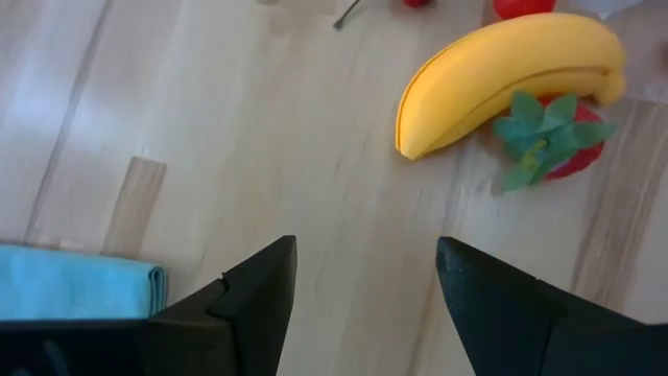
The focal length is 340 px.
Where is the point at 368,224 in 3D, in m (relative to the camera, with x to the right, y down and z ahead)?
(0.015, 0.015, 0.155)

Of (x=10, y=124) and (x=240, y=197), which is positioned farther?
(x=10, y=124)

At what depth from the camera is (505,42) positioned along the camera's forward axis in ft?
0.41

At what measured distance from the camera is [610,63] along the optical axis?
0.13 meters

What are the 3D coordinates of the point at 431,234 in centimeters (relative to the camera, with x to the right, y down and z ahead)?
(4.2, 2.0, 15.1)

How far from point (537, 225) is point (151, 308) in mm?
179

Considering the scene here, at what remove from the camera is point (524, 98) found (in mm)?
128

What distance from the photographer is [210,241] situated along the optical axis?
0.544 ft

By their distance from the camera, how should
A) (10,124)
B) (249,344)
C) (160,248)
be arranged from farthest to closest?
(10,124)
(160,248)
(249,344)

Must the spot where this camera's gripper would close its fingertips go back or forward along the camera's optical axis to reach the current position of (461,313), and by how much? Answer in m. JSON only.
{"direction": "back", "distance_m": 0.021}

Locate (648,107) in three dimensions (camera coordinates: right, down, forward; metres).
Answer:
(0.135, -0.036, 0.145)

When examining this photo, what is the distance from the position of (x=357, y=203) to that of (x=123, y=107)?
13.9 centimetres

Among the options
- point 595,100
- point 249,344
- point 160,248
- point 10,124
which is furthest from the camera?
point 10,124

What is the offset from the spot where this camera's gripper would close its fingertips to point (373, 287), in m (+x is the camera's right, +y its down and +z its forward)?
(0.006, 0.024, 0.042)

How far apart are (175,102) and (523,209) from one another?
0.18 m

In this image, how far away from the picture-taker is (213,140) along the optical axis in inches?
6.81

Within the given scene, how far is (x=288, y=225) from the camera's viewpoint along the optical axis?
161 mm

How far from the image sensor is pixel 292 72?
0.17 m

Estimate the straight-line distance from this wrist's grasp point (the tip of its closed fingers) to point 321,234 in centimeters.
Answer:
5.1

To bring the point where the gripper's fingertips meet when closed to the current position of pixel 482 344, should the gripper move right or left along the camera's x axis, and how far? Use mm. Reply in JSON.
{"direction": "right", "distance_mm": 24}

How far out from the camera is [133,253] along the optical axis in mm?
171

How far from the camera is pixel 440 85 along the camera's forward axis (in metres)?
0.13

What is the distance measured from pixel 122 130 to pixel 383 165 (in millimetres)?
142

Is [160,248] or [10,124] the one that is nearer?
[160,248]

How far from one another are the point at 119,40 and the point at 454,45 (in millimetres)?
182

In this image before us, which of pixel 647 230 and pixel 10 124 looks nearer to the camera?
pixel 647 230
